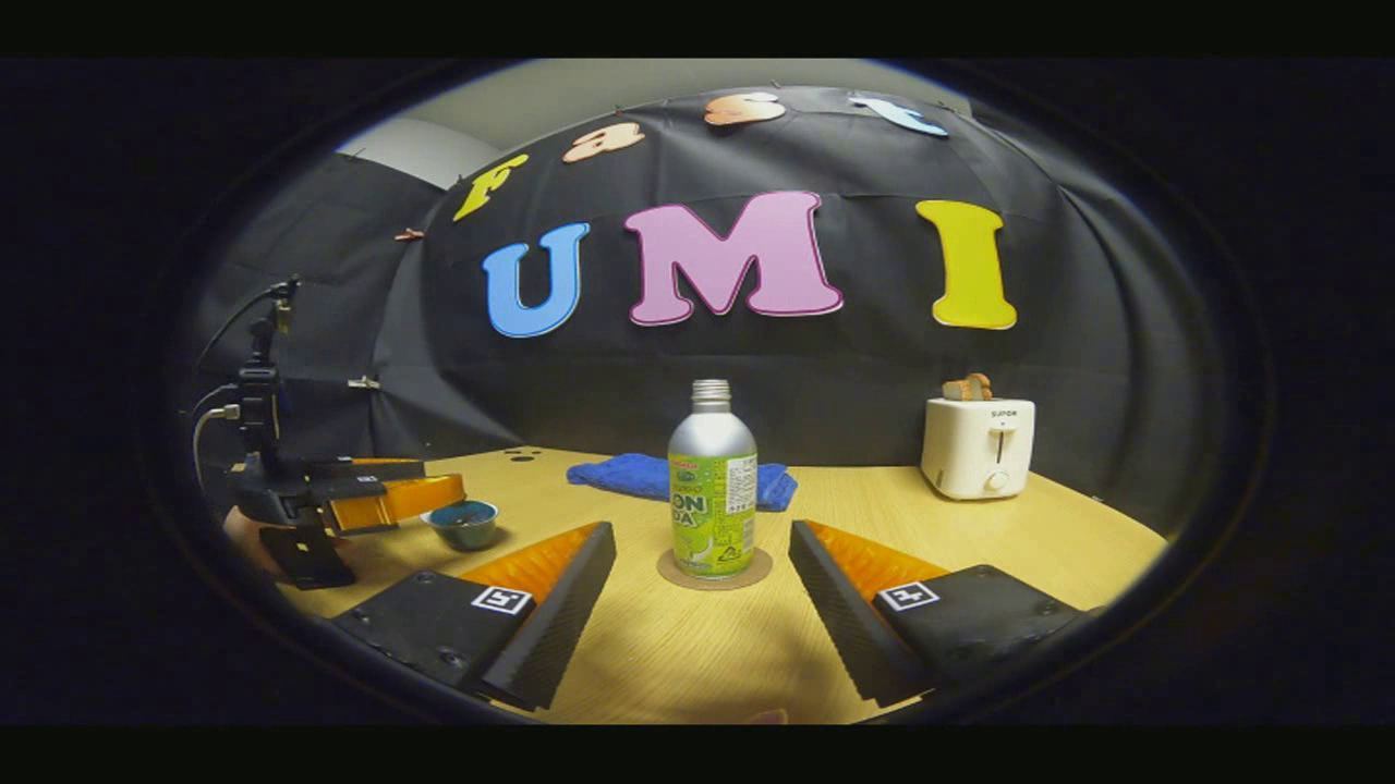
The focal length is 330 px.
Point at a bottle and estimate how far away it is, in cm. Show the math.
Position in the image: (712, 490)
Opposite edges: (669, 479), (757, 479)
Apparent span = 757 - 669 = 88 px
True span ≈ 6.1 cm
Depth = focal length * true span / apparent span = 330 * 6.1 / 88 = 22.9 cm
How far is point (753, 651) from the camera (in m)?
0.14
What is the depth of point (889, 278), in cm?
42.1
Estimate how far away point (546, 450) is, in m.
0.72
